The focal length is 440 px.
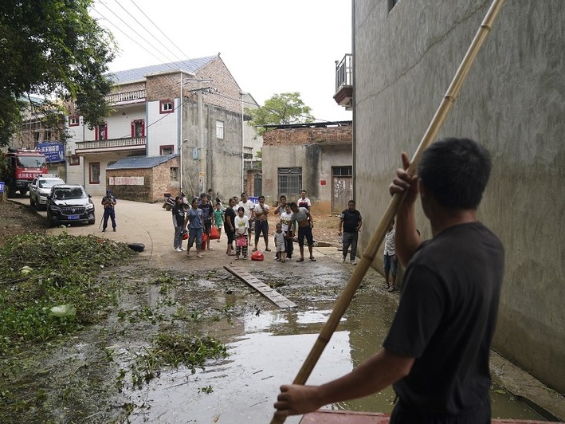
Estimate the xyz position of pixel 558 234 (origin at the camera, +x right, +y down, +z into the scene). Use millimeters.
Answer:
(2649, 218, 4271)

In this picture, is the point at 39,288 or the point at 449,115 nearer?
the point at 449,115

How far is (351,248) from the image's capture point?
11.9m

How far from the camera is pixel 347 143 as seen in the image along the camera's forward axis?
23.9m

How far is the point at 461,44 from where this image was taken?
245 inches

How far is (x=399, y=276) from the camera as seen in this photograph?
350 inches

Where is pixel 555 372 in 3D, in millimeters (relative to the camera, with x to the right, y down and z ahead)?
(2655, 1560, 4318)

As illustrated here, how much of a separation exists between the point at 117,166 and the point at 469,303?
116 feet

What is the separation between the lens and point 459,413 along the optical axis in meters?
1.63

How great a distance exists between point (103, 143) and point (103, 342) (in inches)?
1346

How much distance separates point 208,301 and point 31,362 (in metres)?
3.36

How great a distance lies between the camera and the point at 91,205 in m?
18.8

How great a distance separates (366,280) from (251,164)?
102 ft

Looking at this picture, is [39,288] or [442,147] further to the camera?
[39,288]

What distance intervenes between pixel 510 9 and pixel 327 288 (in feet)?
19.4

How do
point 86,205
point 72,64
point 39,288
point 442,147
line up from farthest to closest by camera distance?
point 86,205 > point 72,64 > point 39,288 > point 442,147

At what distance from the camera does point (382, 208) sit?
395 inches

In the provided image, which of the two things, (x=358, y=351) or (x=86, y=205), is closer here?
(x=358, y=351)

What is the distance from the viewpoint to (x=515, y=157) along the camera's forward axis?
4.99 meters

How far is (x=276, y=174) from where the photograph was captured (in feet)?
84.3

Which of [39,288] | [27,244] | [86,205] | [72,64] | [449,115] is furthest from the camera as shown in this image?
[86,205]

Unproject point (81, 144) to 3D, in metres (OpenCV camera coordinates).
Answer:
(-17.32, -5.81, 37.77)

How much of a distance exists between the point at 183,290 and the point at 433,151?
26.1 ft
